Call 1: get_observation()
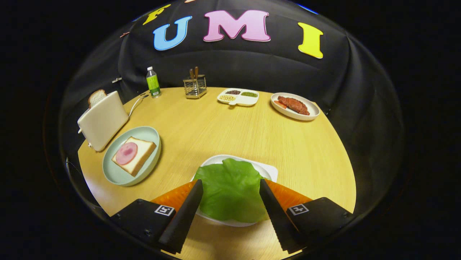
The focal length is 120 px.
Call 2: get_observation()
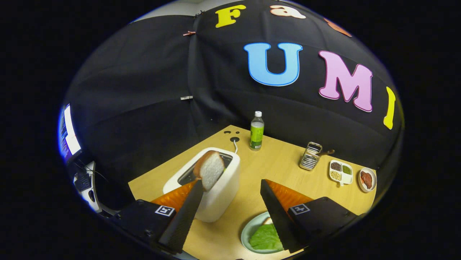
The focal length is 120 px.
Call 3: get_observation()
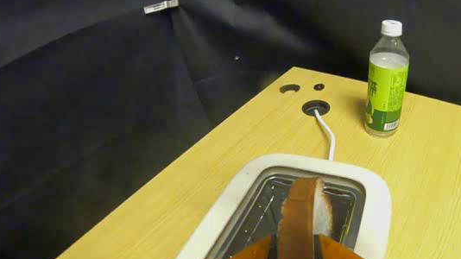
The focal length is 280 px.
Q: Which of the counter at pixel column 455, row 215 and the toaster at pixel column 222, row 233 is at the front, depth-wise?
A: the toaster
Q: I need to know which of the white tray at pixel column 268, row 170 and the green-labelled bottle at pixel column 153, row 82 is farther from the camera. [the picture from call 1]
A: the green-labelled bottle
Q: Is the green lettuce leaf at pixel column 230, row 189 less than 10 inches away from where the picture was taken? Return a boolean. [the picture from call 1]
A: true
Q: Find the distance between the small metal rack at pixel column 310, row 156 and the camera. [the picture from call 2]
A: roughly 16.4 inches
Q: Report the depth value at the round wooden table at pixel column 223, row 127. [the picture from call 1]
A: roughly 12.5 inches
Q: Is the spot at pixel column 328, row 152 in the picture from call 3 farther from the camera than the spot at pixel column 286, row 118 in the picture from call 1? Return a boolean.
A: true
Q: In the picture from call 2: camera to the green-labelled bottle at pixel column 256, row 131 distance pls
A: roughly 21.1 inches
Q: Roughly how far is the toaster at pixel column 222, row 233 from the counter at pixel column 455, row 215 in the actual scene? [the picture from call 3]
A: roughly 12.2 inches
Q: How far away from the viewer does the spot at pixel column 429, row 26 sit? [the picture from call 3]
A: roughly 16.7 inches
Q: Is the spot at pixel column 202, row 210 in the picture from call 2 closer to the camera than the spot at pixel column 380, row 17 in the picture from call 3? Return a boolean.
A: true
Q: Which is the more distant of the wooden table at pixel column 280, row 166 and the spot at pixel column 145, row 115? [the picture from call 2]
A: the spot at pixel column 145, row 115
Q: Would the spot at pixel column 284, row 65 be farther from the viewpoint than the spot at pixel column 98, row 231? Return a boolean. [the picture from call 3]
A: true
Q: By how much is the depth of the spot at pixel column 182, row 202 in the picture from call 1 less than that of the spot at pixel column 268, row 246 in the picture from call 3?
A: 1.6 inches
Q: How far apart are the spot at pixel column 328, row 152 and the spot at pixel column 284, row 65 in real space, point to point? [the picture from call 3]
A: roughly 16.0 inches
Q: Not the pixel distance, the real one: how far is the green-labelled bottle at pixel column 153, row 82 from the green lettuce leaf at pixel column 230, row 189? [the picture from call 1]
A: roughly 26.9 inches
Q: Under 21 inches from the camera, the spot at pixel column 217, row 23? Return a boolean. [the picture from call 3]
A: false
